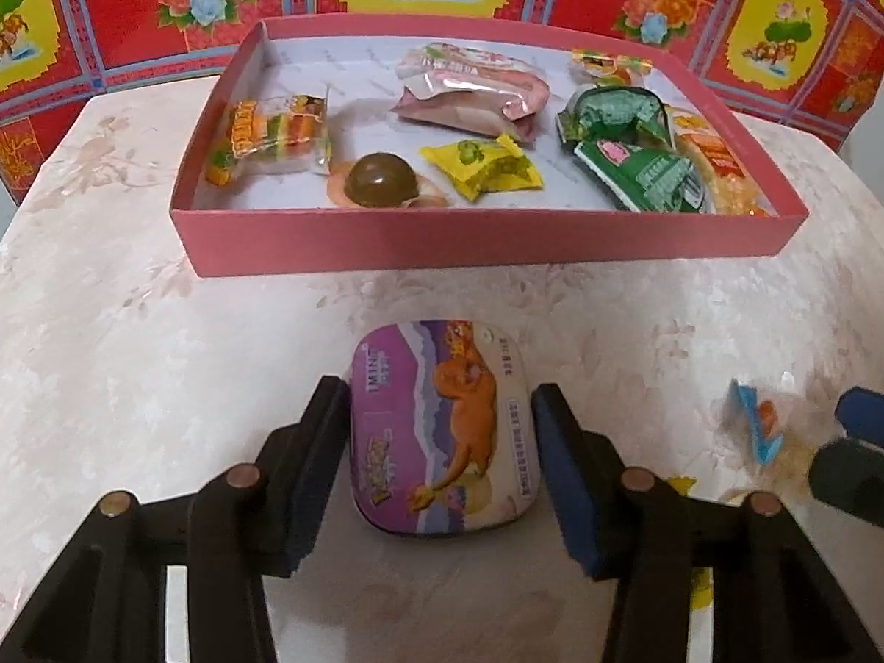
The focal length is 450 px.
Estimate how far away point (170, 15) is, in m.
0.203
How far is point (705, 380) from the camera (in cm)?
14.4
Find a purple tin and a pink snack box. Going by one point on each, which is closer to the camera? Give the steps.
Purple tin: pixel (444, 426), depth: about 10.7 cm
Pink snack box: pixel (484, 229), depth: about 14.5 cm
Comparison: 10.7 < 14.5
Closer to the camera: purple tin
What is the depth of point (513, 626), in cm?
9.0
